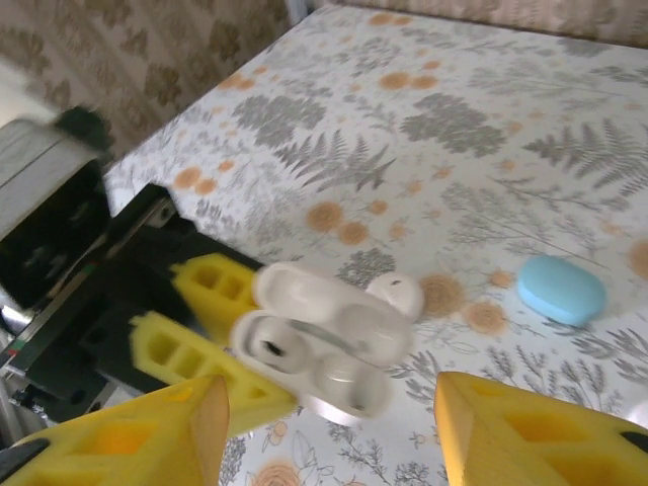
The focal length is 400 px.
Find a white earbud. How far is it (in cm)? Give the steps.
Location: (397, 289)
Opposite edges: (378, 277), (422, 305)
Size in the image = sqrt((422 - 378)^2 + (305 - 277)^2) = 52 px
Physical size ≈ 4.3 cm
Depth = focal length * physical size / size in the image = 400 * 4.3 / 52 = 33.1 cm
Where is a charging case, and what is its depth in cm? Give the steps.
Location: (322, 338)
Opposite edges: (250, 312), (383, 371)
Size in the image = sqrt((383 - 250)^2 + (371 - 312)^2) = 145 px
Physical size ≈ 5.3 cm
Depth = focal length * physical size / size in the image = 400 * 5.3 / 145 = 14.6 cm
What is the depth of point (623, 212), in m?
0.336
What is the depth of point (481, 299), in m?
0.324
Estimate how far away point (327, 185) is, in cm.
44.7
